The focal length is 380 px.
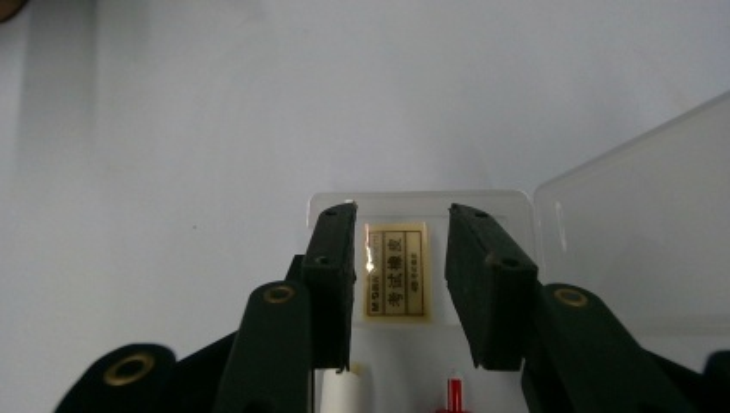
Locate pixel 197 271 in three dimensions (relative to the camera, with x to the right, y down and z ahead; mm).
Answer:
(-65, 25, 145)

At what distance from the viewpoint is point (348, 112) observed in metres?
0.16

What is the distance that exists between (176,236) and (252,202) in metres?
0.03

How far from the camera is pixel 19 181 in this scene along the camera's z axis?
0.563 ft

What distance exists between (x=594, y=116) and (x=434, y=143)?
0.210 ft

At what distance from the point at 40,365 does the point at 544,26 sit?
247mm

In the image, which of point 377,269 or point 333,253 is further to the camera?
point 377,269

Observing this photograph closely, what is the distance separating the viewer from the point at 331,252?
0.08 m

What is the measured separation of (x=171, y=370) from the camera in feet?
0.18

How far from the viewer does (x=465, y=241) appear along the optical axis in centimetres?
8.3

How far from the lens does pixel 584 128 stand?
14.6cm

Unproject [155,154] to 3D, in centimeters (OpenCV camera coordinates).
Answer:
(-9.4, -2.4, 16.7)

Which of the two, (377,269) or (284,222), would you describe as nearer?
(377,269)

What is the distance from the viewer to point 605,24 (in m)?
0.16

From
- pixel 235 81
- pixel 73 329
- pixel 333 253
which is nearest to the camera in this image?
pixel 333 253

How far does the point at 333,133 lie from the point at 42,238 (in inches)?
5.23

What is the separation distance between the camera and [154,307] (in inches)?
5.60
